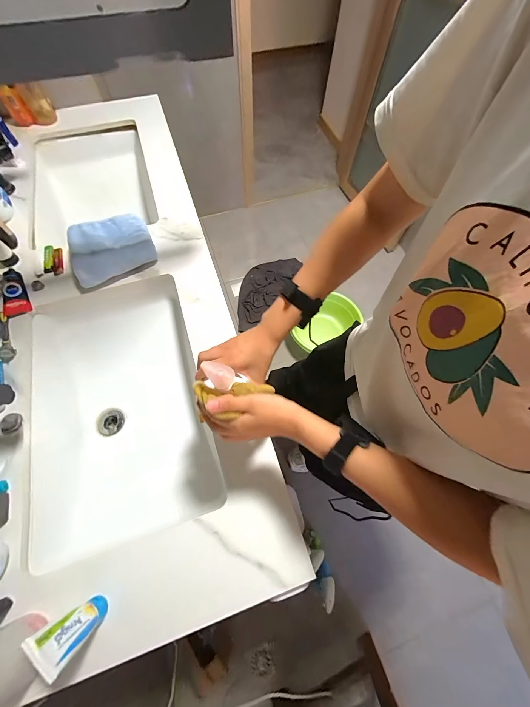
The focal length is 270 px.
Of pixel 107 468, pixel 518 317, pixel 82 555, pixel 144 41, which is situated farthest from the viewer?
pixel 107 468

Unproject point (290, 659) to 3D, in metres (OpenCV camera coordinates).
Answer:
(0.092, 1.085, 0.961)

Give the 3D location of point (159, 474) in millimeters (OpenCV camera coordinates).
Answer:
(-241, 275, 615)

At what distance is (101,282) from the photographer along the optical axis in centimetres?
64.9

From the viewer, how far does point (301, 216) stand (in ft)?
6.527

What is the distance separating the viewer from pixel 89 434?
2.221 feet

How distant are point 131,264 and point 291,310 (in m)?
0.474

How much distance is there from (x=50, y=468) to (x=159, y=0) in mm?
962

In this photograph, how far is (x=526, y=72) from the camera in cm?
16.7

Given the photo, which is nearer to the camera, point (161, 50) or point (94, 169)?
point (161, 50)

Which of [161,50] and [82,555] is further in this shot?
[82,555]

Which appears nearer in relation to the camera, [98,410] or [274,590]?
[274,590]

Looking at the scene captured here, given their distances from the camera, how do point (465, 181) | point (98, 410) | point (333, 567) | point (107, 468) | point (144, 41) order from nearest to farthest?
point (465, 181)
point (144, 41)
point (107, 468)
point (98, 410)
point (333, 567)

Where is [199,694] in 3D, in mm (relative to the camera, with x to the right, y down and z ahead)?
(-228, 1178, 935)

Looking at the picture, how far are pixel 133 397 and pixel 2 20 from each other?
64.8 centimetres

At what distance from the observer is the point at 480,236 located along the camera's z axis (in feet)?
0.609

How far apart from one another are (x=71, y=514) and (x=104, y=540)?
99 millimetres

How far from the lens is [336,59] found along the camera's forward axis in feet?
6.074

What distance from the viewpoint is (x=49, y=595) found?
42.7 centimetres

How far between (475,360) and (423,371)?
5.9cm

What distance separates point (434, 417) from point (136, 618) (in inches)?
21.08

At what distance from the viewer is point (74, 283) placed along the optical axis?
675 mm

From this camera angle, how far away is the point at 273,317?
39.6 cm
